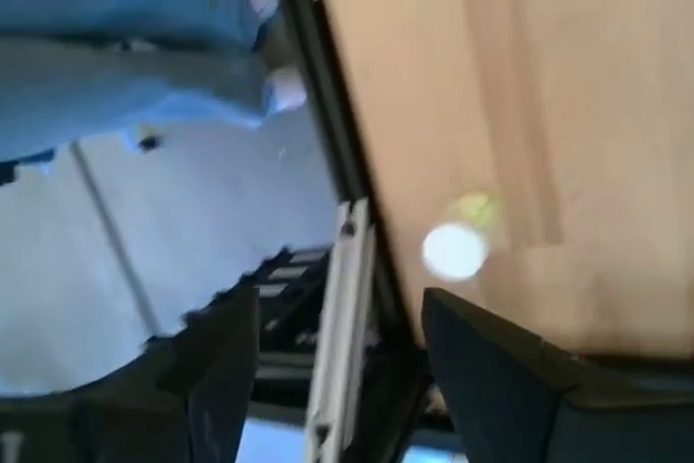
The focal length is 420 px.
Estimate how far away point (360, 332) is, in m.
0.24
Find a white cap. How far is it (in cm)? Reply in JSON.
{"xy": [455, 246], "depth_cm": 18.0}
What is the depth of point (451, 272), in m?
0.18
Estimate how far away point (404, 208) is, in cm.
25.8
